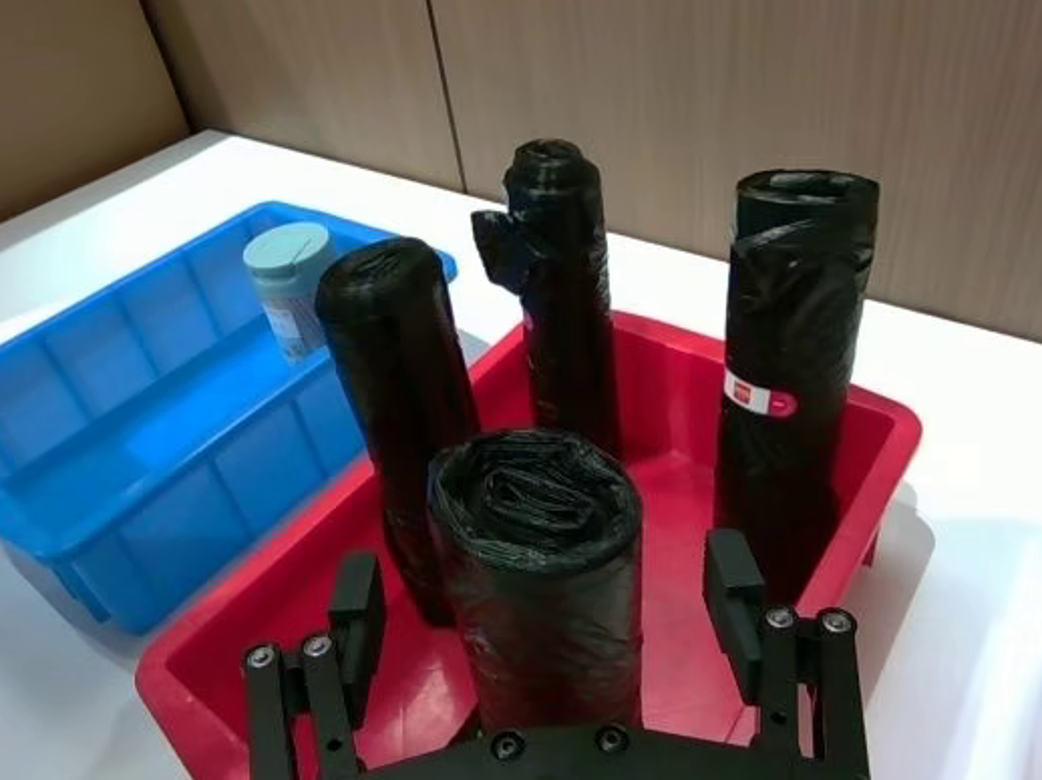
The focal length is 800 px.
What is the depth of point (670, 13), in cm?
46.0
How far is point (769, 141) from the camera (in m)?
0.465
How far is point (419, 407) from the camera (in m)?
0.261
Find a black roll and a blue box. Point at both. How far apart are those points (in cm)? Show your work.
Black roll: at (536, 511), depth ≈ 16.8 cm
Blue box: at (137, 435), depth ≈ 45.2 cm
Difference in the image plane ≈ 22.6 cm
Depth difference = 45.2 - 16.8 = 28.4 cm
Total distance = √(difference in the image plane² + depth difference²) = √(22.6² + 28.4²) = 36.3 cm
